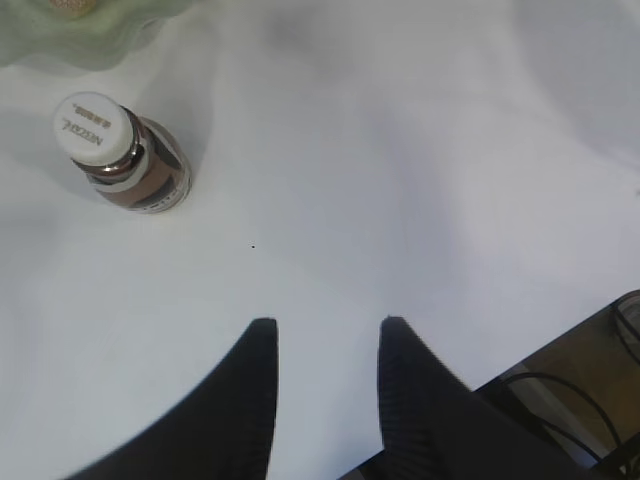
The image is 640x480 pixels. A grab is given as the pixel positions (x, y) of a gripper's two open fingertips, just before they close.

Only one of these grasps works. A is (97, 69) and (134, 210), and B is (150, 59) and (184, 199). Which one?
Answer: A

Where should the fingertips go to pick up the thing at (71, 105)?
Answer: [[77, 193], [157, 106]]

